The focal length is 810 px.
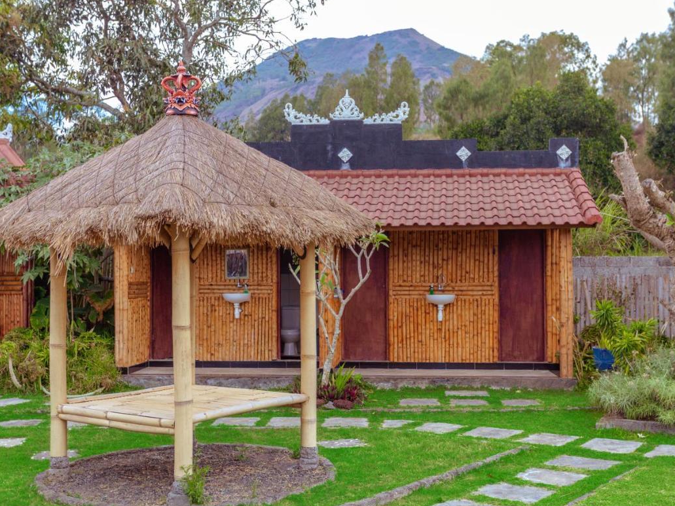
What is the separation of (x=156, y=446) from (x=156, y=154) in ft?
10.3

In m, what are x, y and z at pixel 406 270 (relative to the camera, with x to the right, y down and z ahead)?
(1.05, 0.26, 12.37)

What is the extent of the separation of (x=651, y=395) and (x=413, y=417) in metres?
2.57

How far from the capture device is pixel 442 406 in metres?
9.85

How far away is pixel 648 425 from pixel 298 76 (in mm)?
16206

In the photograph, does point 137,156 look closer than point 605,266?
Yes

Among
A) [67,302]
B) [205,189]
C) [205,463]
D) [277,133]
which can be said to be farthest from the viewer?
[277,133]

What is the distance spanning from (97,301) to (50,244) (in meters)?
6.41

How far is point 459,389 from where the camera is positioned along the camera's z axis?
11181 millimetres

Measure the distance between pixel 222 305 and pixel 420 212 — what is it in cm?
341

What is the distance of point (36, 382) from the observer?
11172 millimetres

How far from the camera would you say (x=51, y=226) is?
6.01 m

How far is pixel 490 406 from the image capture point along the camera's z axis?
32.4 ft

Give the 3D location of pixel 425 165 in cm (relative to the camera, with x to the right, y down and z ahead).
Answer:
(141, -140, 1299)

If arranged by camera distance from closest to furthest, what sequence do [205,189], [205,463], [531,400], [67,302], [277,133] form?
[205,189] → [205,463] → [531,400] → [67,302] → [277,133]

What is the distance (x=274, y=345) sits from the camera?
1237 cm

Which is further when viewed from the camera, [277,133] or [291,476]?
[277,133]

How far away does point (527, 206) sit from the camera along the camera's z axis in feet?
37.2

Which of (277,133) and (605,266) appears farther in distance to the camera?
(277,133)

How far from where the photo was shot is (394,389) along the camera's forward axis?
11286 mm

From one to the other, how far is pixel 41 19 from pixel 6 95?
7.14 feet

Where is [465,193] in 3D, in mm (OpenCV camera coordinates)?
(1896, -880, 12012)

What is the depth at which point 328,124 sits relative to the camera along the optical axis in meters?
13.1
